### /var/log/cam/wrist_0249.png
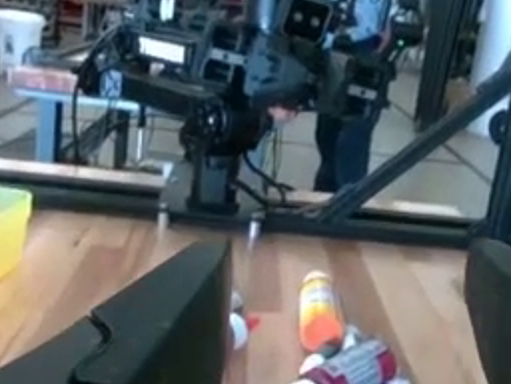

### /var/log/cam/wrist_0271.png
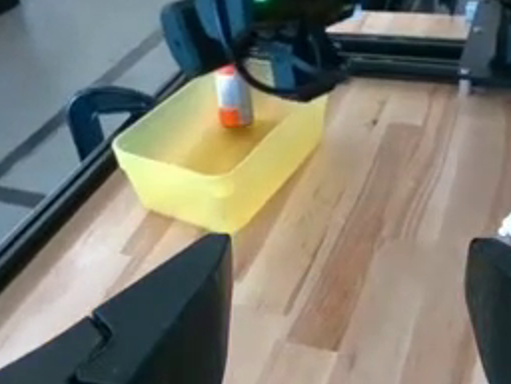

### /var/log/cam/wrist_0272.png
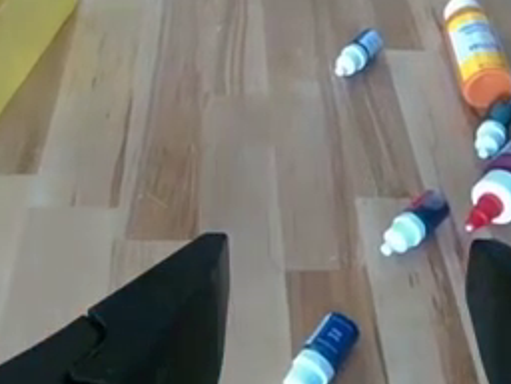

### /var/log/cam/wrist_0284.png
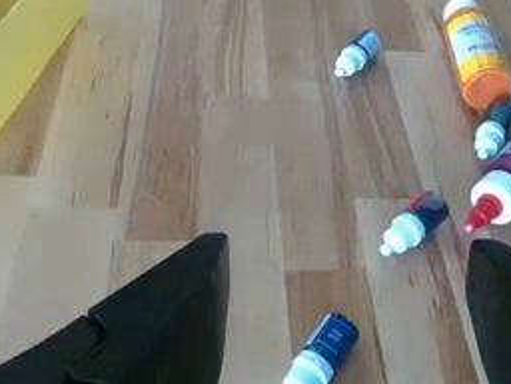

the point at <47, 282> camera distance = 33 centimetres
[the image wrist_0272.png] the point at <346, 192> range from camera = 38 centimetres
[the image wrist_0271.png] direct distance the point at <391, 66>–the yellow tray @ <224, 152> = 22 centimetres
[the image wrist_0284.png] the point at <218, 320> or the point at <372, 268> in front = The point at <218, 320>
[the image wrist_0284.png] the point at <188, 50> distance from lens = 46 centimetres
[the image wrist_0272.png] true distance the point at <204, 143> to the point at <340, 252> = 11 centimetres
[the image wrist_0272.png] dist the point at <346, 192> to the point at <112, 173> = 14 centimetres
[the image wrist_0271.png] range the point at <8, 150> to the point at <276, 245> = 208 centimetres
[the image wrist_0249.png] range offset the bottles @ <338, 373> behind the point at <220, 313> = 36 centimetres
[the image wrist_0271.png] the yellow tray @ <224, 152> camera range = 65 centimetres
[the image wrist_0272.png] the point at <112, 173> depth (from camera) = 38 centimetres
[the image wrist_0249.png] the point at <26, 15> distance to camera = 492 centimetres
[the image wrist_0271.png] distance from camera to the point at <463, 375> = 41 centimetres
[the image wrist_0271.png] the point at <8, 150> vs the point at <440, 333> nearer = The point at <440, 333>
